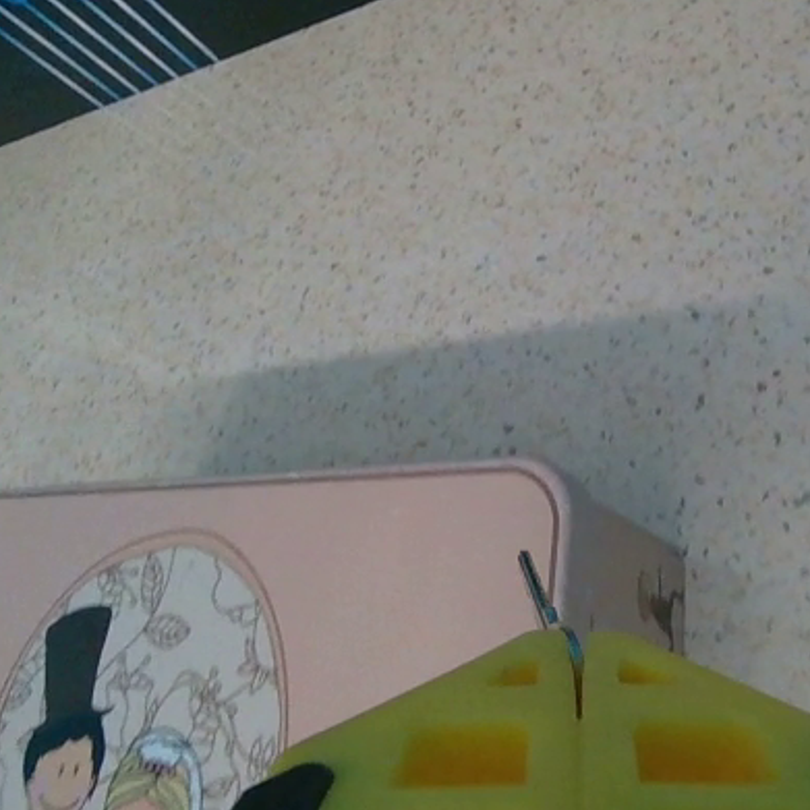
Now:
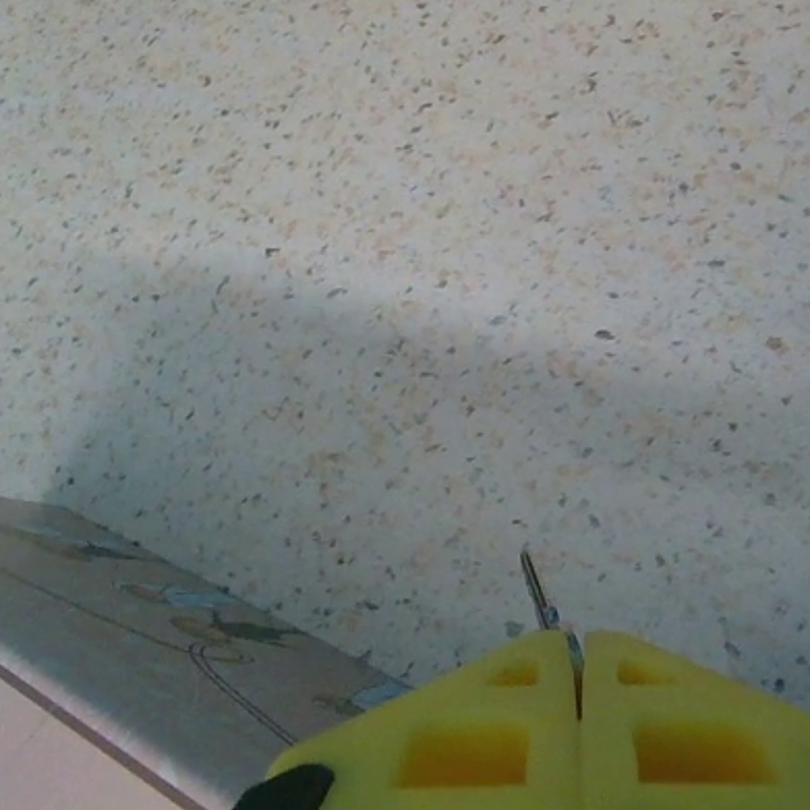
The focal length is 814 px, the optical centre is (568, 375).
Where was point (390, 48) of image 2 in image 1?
[395, 132]
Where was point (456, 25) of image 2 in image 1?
[434, 110]
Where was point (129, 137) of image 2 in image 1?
[231, 224]
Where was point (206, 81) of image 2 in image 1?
[278, 179]
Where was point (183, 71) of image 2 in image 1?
[262, 176]
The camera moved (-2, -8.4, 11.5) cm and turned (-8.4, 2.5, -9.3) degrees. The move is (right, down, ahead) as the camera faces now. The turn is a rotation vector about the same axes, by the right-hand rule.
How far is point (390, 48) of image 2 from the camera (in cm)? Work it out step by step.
Match in image 1: (395, 132)
Lens distortion: small
With the camera's turn undone = (395, 132) rotated by (8.4, -2.5, 9.3) degrees = (401, -38)
Disparity in y = -38 - 48 = -86 px
Pixels from centre = -38 - 375 = -413 px
Depth = (focal length × move down - pixels from centre × move ahead) / disparity = (814 × (-8.4) - (-413) × 11.5) / (-86) = (-6837.6 - (-4749.5)) / (-86) = -2088.1 / (-86) = 24.3 cm
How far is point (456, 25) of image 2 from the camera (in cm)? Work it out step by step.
Match in image 1: (434, 110)
Lens distortion: small
With the camera's turn undone = (434, 110) rotated by (8.4, -2.5, 9.3) degrees = (446, -55)
Disparity in y = -55 - 25 = -80 px
Pixels from centre = -55 - 375 = -430 px
Depth = (focal length × move down - pixels from centre × move ahead) / disparity = (814 × (-8.4) - (-430) × 11.5) / (-80) = (-6837.6 - (-4945)) / (-80) = -1892.6 / (-80) = 23.7 cm
